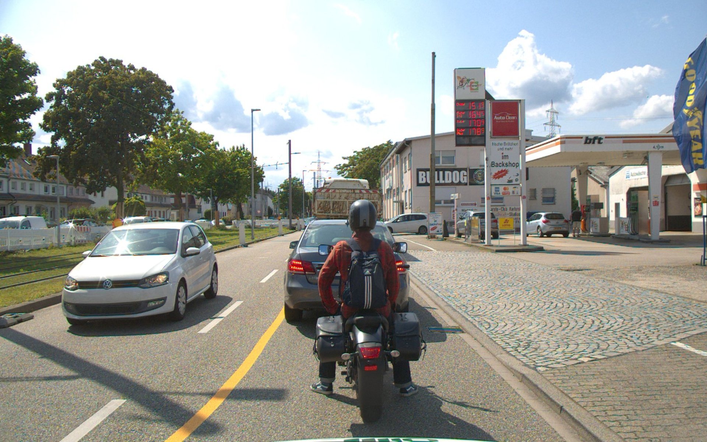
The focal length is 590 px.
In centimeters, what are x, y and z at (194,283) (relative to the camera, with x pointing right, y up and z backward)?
(-271, -103, -978)

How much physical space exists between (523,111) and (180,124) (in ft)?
135

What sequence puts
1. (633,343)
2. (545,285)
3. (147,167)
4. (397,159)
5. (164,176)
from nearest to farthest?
(633,343)
(545,285)
(147,167)
(164,176)
(397,159)

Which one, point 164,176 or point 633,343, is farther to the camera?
point 164,176

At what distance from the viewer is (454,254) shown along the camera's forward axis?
2217cm

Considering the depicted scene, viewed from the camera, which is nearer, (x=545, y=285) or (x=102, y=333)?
(x=102, y=333)

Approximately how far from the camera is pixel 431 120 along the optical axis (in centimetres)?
3680

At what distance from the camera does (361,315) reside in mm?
4637

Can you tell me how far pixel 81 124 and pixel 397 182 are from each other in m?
33.2

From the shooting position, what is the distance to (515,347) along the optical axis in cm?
701

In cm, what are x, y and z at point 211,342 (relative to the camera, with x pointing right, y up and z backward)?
(-181, -146, -730)

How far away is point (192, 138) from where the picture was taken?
187 feet

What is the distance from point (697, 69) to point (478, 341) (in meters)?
13.6

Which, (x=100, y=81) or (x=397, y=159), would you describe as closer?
(x=100, y=81)

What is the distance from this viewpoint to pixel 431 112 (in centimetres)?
3684

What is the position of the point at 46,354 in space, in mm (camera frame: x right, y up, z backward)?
(-3651, -1525, -6939)

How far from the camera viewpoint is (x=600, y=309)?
29.8ft

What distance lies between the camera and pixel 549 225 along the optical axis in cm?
3556

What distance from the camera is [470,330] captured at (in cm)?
824

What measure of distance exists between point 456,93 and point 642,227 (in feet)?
41.2

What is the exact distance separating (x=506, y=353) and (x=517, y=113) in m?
20.5

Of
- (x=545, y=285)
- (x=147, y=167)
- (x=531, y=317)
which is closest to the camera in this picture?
(x=531, y=317)

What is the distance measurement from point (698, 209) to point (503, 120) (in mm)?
19825
